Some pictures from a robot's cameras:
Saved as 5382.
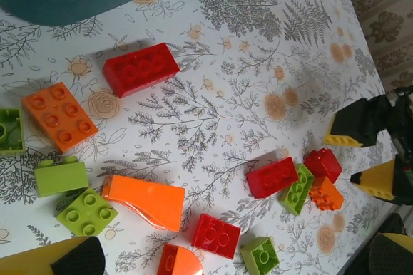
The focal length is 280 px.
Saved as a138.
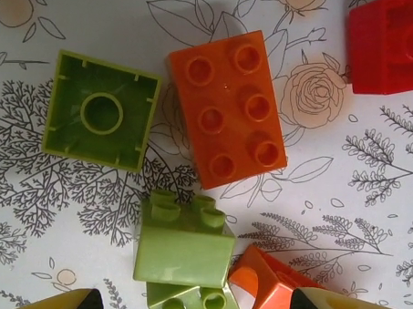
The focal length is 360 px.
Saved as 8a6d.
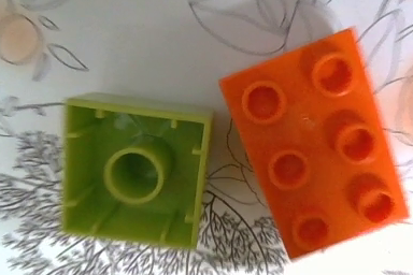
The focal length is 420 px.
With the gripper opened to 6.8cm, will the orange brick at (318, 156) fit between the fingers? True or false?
True.
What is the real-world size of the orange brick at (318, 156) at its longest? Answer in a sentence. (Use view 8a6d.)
I'd say 4.6cm.
